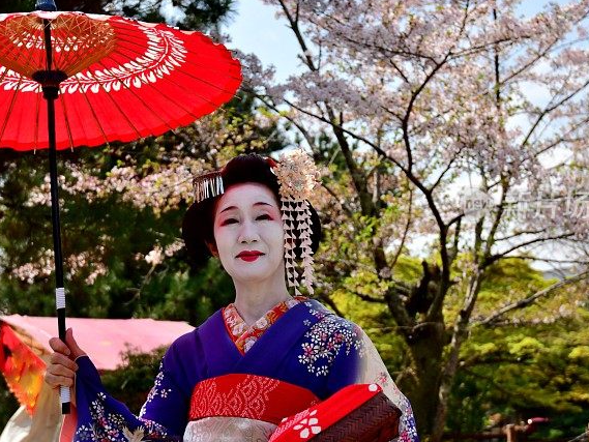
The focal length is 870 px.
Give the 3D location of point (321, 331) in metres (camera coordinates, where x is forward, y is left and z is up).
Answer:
(2.36, -0.07, -0.30)

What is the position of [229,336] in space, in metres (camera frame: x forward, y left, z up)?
(2.45, 0.18, -0.32)

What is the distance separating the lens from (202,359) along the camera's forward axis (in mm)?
2453

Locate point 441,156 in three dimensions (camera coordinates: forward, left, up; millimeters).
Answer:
(8012, -1344, 588)

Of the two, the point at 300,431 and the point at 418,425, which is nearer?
the point at 300,431

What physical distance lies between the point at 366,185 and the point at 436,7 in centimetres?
187

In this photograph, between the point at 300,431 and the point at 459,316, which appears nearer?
the point at 300,431

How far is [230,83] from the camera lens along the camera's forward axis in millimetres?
2803

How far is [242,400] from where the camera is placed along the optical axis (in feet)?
7.50

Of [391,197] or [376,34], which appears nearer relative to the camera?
[376,34]

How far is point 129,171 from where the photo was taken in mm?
8176

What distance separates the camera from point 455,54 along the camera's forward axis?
22.9ft

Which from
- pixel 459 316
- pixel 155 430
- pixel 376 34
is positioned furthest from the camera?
pixel 459 316

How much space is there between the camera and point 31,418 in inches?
262

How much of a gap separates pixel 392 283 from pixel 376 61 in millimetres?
1888

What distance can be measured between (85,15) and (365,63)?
5473 mm

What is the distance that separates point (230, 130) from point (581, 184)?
3270 millimetres

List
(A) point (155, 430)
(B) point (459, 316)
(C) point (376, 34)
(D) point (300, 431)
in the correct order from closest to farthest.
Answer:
(D) point (300, 431) → (A) point (155, 430) → (C) point (376, 34) → (B) point (459, 316)

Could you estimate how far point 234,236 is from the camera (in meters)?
2.53

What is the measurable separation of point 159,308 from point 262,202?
846 cm

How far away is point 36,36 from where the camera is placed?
259 centimetres

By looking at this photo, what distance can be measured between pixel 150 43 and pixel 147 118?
0.95 feet

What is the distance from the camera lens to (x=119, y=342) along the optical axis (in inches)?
308
